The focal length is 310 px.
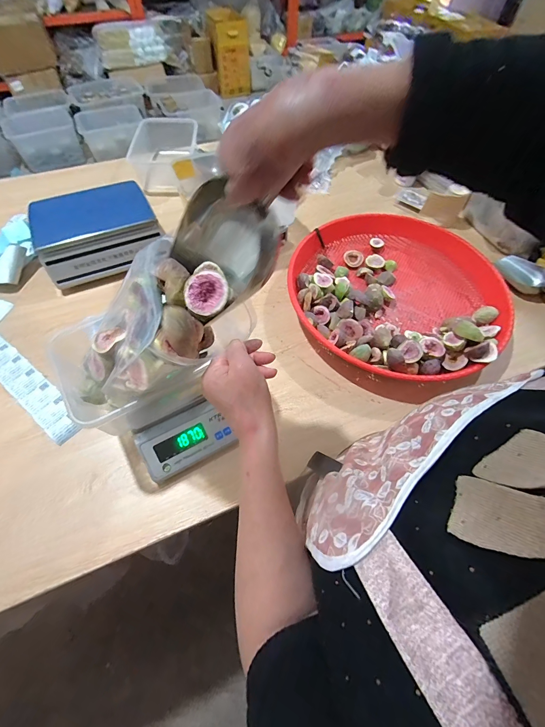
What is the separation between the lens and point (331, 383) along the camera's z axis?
0.66 metres

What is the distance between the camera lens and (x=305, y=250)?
30.80 inches

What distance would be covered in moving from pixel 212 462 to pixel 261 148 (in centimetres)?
48.8

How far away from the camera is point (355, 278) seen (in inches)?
31.79

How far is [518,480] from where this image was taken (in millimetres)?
164

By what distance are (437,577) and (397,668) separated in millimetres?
45

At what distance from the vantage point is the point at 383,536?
19.4 cm

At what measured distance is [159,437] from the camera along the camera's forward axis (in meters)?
0.54

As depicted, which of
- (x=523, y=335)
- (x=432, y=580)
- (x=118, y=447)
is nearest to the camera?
(x=432, y=580)

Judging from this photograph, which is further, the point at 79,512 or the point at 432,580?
the point at 79,512

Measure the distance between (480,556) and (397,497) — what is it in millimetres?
58

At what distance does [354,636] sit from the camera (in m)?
0.17

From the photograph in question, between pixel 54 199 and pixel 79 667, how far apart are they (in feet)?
4.35

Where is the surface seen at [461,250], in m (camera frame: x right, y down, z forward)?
(0.482, -0.289, 0.795)

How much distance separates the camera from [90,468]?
55.6cm

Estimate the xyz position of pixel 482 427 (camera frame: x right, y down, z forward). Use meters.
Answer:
(0.141, 0.043, 0.210)

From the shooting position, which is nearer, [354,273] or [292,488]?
[292,488]

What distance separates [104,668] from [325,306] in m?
1.26

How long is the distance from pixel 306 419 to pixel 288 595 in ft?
1.22

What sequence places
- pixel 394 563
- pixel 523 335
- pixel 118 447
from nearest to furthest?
pixel 394 563 < pixel 118 447 < pixel 523 335

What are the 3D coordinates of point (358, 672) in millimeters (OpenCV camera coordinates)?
(45, 160, 162)

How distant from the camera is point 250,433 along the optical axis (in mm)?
295

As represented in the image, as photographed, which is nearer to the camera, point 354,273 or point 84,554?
point 84,554
